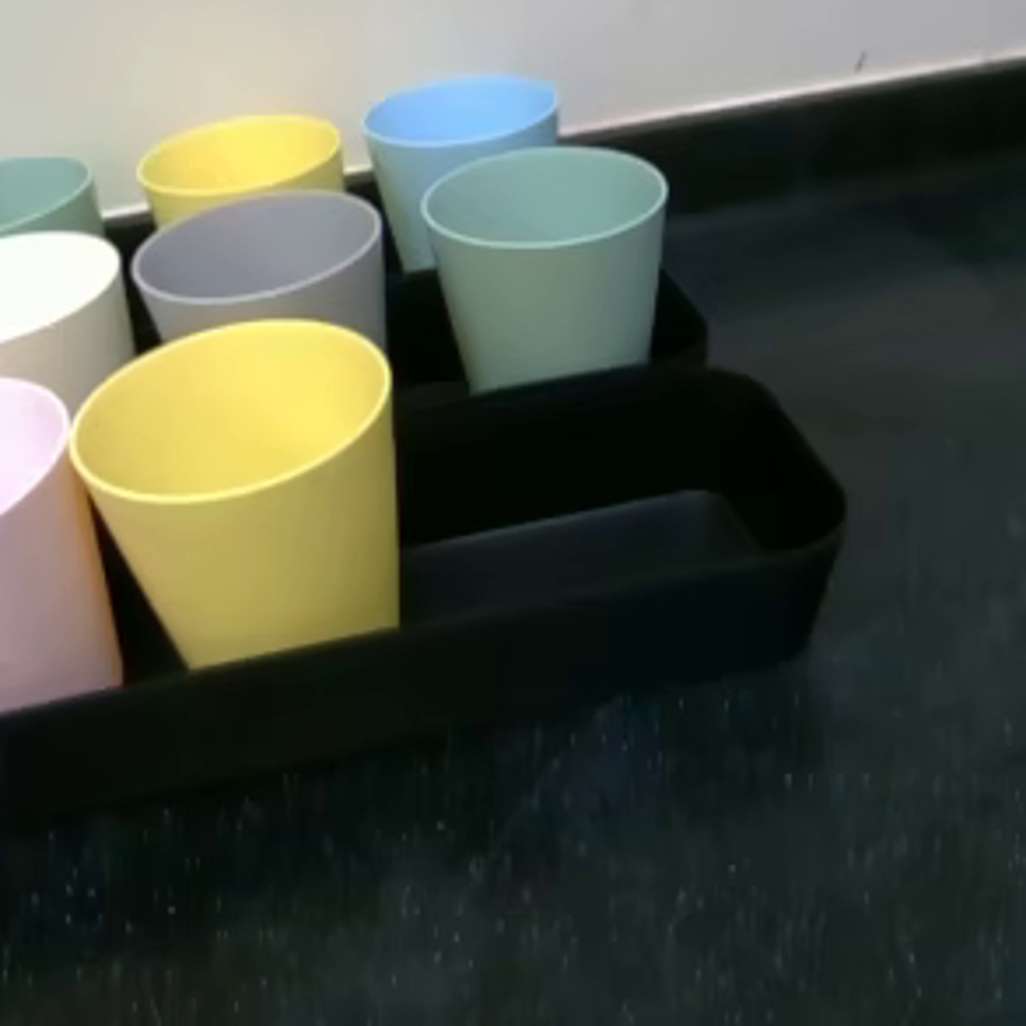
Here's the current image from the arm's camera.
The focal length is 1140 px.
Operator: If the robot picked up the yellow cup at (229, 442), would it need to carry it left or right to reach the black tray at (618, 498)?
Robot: right
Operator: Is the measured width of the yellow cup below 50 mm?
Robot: no
